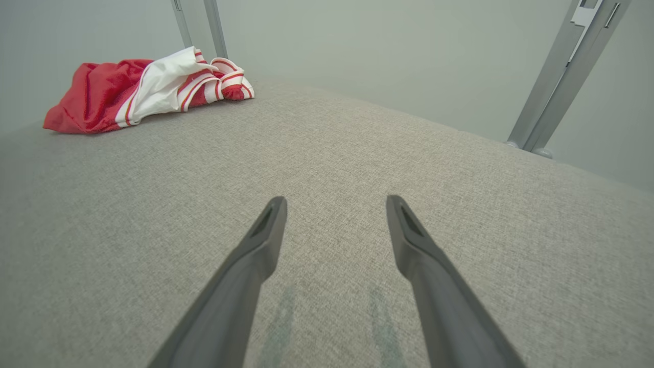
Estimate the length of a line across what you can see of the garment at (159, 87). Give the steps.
True span ≈ 21.4 cm
Opposite edges: (58, 103), (243, 74)
Span in pixels = √((243 - 58)² + (103 - 74)²) = 187 px
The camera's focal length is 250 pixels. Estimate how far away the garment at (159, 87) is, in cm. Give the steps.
Distance from the camera = focal length · true span / span in pixels = 250 · 21.4 / 187 = 28.6 cm
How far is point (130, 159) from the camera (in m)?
0.230
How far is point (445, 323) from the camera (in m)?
0.061
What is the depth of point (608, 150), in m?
0.414
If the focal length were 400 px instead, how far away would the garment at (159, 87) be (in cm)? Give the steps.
Distance from the camera = focal length · true span / span in pixels = 400 · 21.4 / 187 = 45.8 cm
